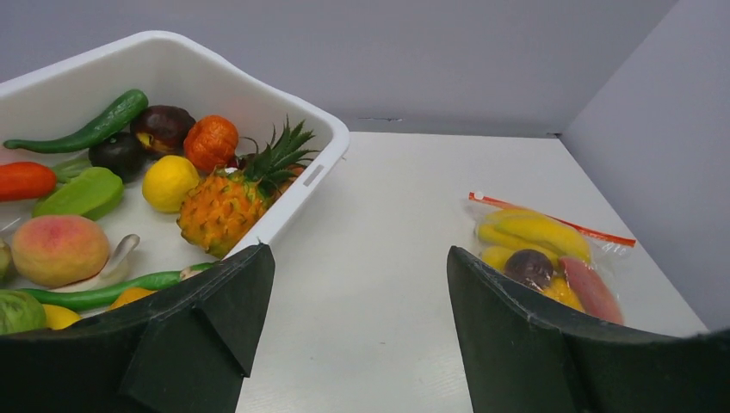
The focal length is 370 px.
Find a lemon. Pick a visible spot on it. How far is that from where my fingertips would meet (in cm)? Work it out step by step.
Where the fingertips would meet: pixel (358, 252), depth ≈ 14.9 cm
Lemon: pixel (170, 182), depth ≈ 45.0 cm
Ahead = object depth − fingertip depth = 45.0 − 14.9 = 30.1 cm
Right of the fingertips ≈ -23.8 cm
Down from the fingertips ≈ -5.1 cm
Distance = √(ahead² + right² + down²) = √(30.1² + (-23.8)² + (-5.1)²) = 38.7 cm
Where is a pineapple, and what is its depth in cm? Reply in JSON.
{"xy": [228, 202], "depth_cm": 40.7}
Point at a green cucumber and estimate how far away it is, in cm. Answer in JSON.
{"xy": [86, 133], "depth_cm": 44.9}
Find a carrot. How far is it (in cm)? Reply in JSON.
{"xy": [26, 181], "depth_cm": 39.5}
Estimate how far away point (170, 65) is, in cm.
51.0
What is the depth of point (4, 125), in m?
0.380
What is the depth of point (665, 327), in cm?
62.1
